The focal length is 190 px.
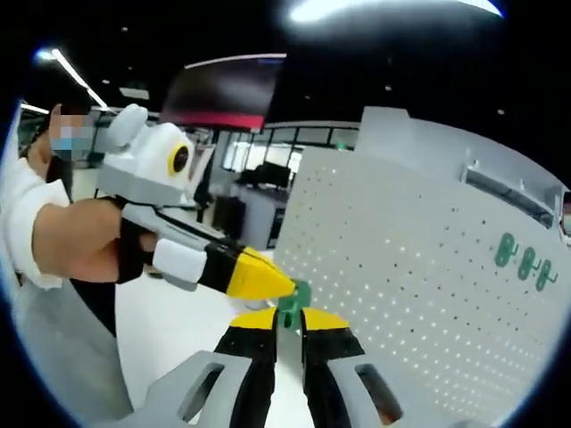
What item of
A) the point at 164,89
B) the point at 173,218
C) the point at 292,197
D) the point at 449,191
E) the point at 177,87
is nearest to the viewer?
the point at 173,218

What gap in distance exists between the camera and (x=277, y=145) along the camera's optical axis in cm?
484.1

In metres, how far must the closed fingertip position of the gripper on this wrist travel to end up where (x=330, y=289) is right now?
0.204

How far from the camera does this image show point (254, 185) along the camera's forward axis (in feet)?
9.136

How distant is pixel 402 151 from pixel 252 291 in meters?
2.897

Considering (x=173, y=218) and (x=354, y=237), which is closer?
(x=173, y=218)

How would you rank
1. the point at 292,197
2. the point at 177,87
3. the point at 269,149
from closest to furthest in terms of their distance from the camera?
the point at 292,197, the point at 177,87, the point at 269,149

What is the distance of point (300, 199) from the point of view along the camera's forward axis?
36.9 centimetres

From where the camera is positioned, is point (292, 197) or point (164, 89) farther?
point (164, 89)

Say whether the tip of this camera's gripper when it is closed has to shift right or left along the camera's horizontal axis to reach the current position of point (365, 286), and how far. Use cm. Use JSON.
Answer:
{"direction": "right", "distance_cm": 10.8}

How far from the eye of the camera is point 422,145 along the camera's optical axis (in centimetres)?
205.0

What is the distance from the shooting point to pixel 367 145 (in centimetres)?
257.4

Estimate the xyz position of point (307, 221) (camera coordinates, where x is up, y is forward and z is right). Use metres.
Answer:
(-0.002, 0.355, 0.035)

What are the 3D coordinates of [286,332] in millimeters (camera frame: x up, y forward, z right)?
(-238, 353, -4)

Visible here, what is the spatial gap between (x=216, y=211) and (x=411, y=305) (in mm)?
2769

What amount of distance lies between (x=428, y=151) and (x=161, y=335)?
120.45 inches

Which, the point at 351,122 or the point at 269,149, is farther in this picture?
the point at 269,149

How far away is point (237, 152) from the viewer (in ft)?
16.728

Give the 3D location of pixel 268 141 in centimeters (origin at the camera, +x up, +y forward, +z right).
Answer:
(219.3, 490.6, -57.2)

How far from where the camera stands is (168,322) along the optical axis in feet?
0.877

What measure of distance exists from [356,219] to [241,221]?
249.5 cm

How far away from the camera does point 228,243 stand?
0.466ft

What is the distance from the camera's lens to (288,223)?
1.282 ft

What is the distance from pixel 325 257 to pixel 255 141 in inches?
212.03

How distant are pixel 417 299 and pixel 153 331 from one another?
1.423 ft

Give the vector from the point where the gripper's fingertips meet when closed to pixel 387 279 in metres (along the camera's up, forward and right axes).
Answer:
(-0.031, 0.113, 0.133)

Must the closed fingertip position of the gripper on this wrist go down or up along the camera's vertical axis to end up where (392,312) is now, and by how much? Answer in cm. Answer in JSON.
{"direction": "down", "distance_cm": 8.3}
